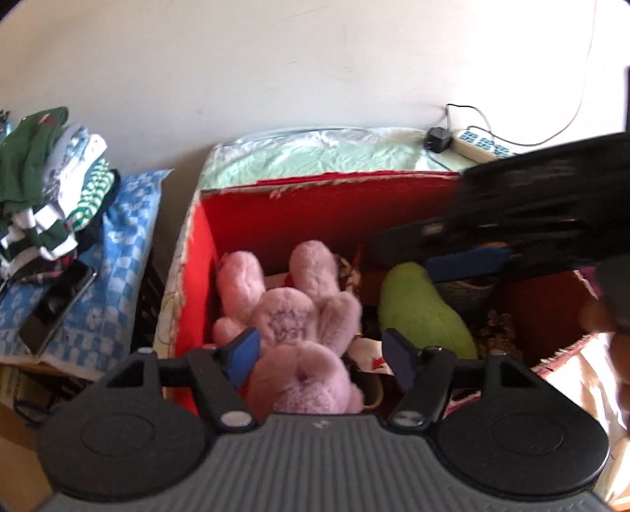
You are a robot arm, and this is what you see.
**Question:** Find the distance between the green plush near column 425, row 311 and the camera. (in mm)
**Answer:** Around 214 mm.

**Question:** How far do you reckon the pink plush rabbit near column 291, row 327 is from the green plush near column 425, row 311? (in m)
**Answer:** They're about 0.104 m apart.

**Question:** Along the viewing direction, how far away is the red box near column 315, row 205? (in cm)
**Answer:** That's 23.5 cm.

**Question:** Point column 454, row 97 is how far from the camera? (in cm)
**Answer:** Looks like 53.9 cm.

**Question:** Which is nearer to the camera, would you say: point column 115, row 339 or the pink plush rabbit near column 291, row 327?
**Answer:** The pink plush rabbit near column 291, row 327, by the look of it.

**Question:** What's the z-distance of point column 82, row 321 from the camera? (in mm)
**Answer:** Around 267 mm.

